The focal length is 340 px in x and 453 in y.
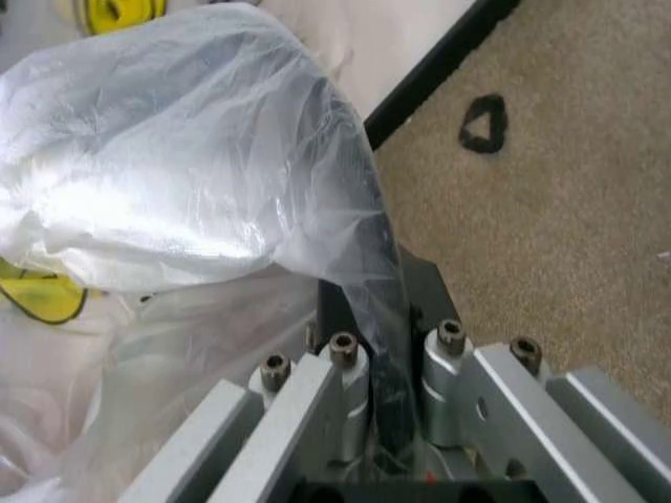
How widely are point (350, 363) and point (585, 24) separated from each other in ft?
1.558

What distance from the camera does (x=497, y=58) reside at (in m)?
0.453

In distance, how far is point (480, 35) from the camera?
1.518 feet

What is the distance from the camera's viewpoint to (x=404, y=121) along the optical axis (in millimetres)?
527

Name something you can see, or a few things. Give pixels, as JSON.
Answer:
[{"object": "bag", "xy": [178, 157]}]

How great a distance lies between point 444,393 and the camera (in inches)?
3.57

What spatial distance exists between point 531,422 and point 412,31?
45.3cm

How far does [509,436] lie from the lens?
2.77 inches

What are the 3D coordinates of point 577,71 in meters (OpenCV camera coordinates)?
(0.282, -0.159, 0.390)

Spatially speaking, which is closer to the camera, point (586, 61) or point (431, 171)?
point (586, 61)

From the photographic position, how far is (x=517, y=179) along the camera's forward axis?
1.350ft

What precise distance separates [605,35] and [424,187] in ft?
0.771

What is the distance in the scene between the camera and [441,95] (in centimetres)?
49.6

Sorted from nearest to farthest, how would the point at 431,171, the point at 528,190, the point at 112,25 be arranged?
1. the point at 112,25
2. the point at 528,190
3. the point at 431,171

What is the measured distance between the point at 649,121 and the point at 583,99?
62 millimetres

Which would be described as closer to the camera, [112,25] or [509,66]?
[112,25]

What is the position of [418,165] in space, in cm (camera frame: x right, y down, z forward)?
(12.6, -9.9, 50.1)

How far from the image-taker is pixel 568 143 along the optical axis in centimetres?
38.3
